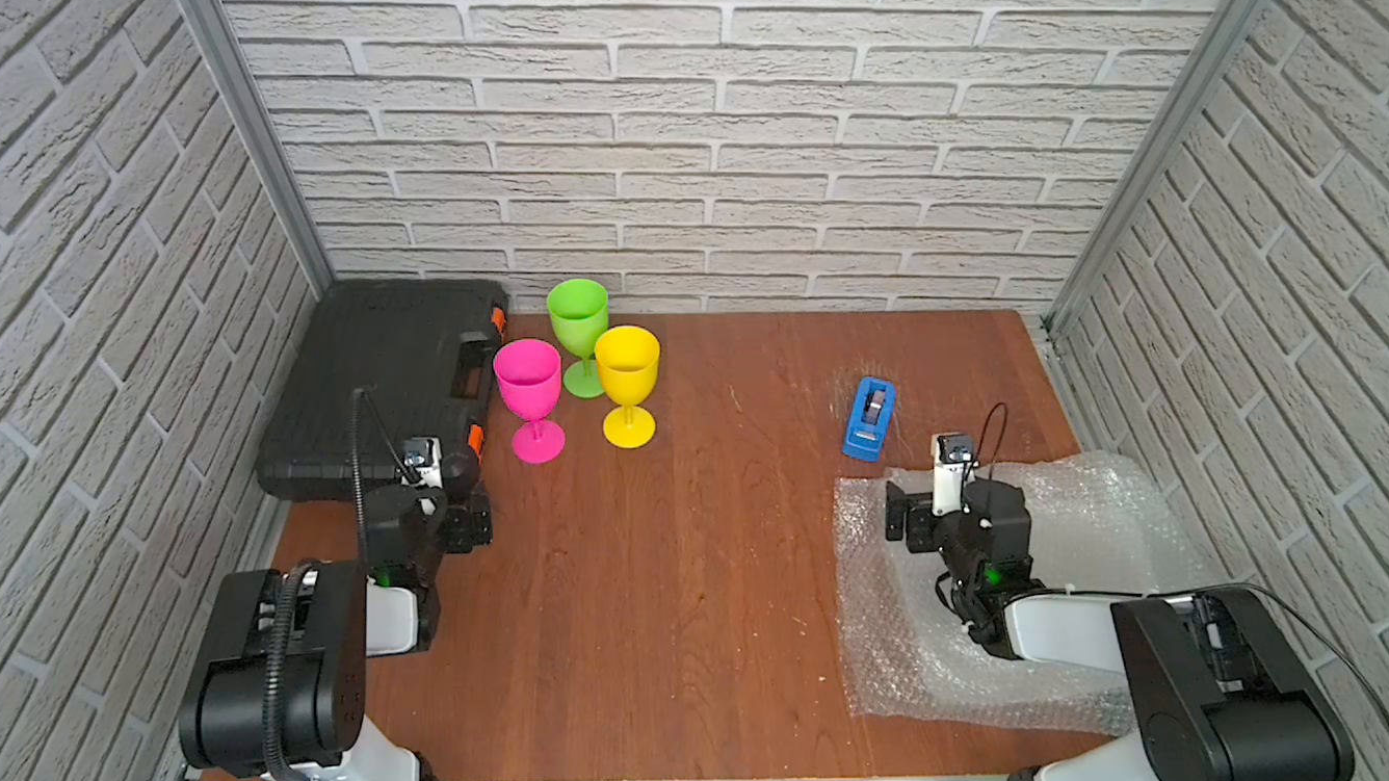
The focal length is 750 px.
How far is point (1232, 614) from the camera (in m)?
0.497
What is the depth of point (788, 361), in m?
1.173
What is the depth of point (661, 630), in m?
0.906
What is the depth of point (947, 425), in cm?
110.6
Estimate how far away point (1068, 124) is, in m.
1.004
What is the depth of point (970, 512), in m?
0.745
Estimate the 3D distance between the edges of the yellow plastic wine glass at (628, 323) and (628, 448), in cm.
19.3
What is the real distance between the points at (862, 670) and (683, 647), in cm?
20.7
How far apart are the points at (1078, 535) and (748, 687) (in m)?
0.473
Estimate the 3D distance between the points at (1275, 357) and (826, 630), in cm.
58.1
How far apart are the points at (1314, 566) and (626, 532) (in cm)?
74.9
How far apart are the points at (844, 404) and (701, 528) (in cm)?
29.6
